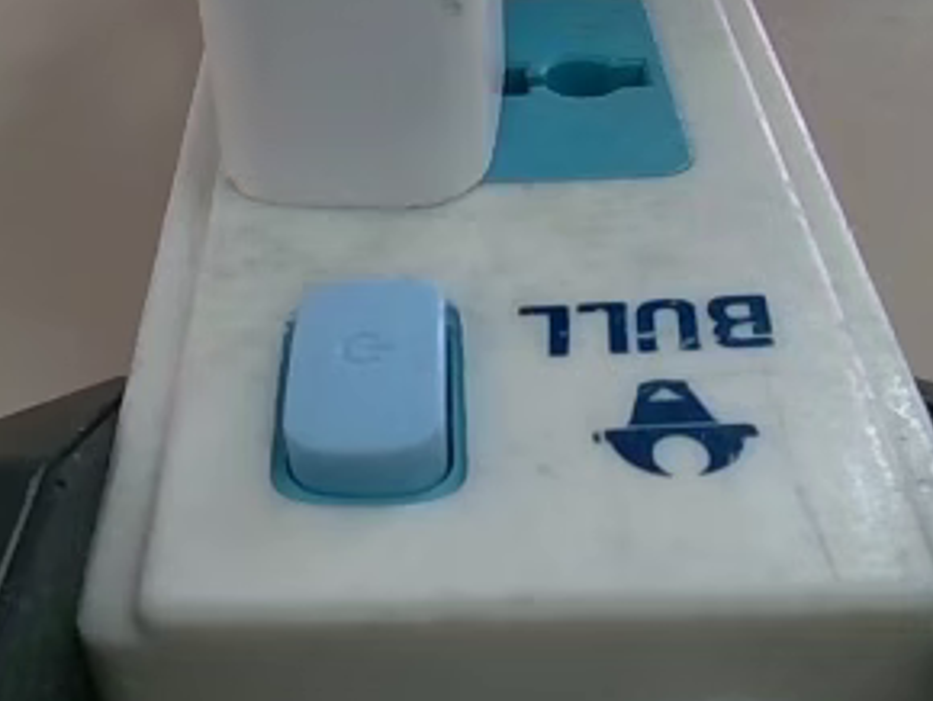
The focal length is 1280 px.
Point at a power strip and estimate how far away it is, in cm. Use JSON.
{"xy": [542, 455], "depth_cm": 8.8}
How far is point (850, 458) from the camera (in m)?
0.085
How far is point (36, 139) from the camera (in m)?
0.185
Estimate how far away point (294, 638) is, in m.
0.079
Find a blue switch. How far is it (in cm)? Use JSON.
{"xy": [365, 400], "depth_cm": 8.8}
